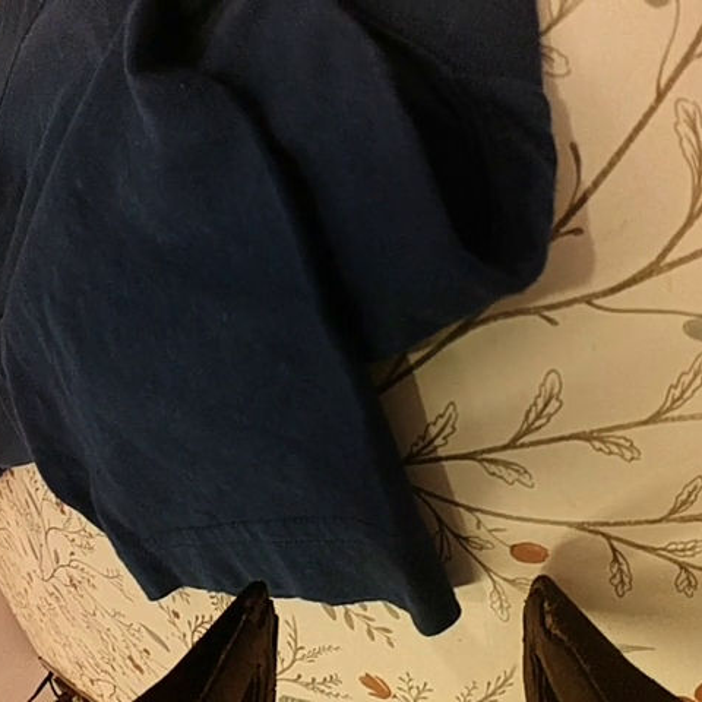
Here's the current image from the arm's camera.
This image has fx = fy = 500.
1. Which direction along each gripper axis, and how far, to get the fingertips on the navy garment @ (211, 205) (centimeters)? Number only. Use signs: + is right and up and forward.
(-4.0, 7.3, 4.0)
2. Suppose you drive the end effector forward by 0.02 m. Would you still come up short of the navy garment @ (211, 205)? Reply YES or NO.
YES
